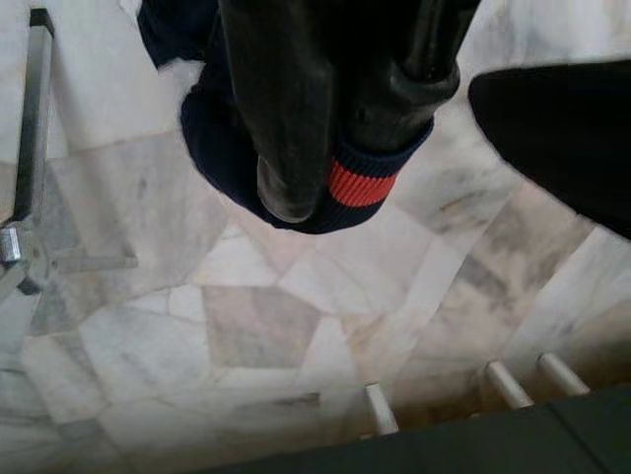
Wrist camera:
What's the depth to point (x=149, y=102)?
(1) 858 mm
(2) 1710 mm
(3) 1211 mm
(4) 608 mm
(4)
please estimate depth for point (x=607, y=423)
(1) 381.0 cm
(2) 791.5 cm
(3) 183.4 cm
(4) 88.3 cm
(4)
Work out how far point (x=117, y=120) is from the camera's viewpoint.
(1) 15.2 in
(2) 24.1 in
(2)
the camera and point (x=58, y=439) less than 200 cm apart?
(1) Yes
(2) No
(1)
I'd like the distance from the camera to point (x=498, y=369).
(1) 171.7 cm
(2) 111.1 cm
(2)
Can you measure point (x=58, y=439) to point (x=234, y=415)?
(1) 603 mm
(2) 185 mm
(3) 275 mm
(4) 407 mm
(4)
